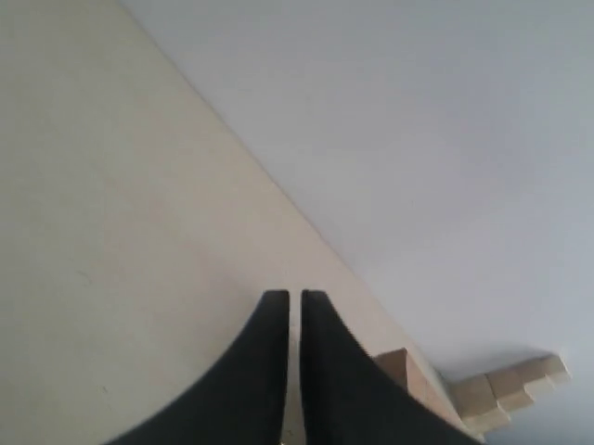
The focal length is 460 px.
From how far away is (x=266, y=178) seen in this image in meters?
0.710

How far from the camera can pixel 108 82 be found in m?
0.477

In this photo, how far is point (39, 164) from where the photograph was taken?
345mm

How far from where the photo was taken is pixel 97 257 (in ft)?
1.136

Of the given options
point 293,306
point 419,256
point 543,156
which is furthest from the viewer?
point 419,256

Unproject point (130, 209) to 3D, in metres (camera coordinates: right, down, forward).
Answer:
(-0.146, 0.007, 0.405)

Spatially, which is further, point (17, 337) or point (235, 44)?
point (235, 44)

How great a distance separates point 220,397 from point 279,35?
0.560m

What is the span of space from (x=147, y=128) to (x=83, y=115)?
8.4 centimetres

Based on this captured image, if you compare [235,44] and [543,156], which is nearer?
[235,44]

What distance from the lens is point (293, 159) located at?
0.683 m

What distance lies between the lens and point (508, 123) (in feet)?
2.075

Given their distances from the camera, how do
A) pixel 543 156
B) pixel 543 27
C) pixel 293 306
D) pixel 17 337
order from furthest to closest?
1. pixel 543 156
2. pixel 543 27
3. pixel 17 337
4. pixel 293 306

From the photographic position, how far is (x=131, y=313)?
1.137 ft

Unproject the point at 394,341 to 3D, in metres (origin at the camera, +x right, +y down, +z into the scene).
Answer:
(0.182, 0.255, 0.837)

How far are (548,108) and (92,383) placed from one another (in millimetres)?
614

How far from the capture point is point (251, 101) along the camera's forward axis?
2.072ft

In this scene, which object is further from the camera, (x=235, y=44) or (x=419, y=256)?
(x=419, y=256)

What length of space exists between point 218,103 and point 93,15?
183mm

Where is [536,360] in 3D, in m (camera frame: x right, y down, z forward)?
(0.484, 0.318, 0.925)

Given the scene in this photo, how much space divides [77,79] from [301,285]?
0.364 metres

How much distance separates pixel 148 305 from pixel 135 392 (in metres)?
0.070

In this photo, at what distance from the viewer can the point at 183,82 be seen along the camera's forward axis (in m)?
0.631
